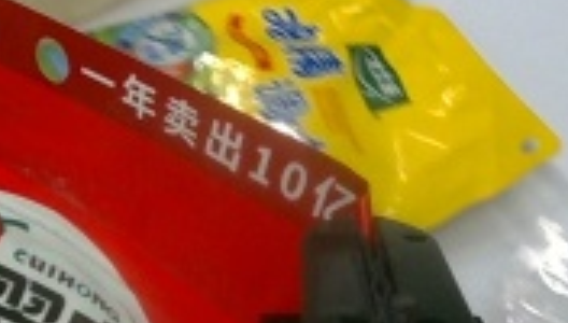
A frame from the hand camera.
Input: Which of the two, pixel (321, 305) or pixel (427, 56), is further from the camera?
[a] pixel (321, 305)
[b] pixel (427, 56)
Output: b
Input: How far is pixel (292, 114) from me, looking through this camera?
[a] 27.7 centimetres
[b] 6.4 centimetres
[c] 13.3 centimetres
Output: a
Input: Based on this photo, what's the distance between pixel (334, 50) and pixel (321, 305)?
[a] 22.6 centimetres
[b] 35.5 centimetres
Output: a
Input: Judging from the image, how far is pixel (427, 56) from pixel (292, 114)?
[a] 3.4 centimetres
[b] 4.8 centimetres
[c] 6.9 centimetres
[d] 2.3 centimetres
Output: c
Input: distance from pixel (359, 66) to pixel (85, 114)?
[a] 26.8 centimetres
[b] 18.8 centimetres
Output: b
